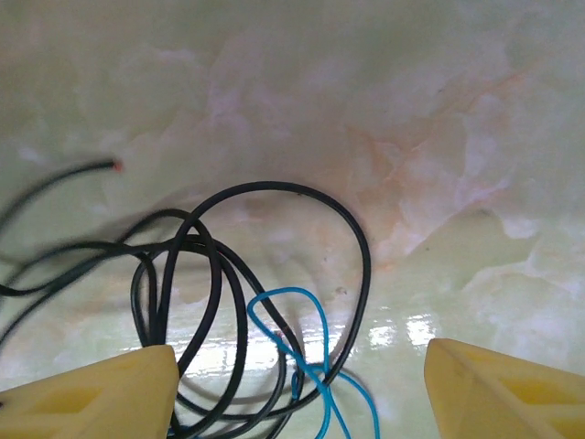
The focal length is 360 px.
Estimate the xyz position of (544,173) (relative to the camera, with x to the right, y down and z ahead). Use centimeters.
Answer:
(9.2, -1.7, 12.9)

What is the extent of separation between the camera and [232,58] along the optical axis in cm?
12.8

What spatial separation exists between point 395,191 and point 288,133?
45 millimetres

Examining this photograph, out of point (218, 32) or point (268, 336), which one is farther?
point (268, 336)

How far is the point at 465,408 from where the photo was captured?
0.073 m

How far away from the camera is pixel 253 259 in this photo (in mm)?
143

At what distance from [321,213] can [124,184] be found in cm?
7.8

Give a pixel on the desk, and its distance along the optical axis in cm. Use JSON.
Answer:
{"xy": [411, 119], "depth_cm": 12.8}

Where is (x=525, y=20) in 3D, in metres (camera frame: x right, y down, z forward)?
(0.079, -0.068, 0.119)

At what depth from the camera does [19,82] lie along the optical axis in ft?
0.443

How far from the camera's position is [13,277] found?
152 millimetres

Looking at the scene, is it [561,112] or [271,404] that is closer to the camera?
[561,112]

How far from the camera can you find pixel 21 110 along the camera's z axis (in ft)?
0.450

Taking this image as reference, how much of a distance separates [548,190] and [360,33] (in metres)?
0.090

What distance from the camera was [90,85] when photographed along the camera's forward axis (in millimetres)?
134

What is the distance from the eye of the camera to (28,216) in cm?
14.6

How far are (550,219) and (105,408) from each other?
0.151m
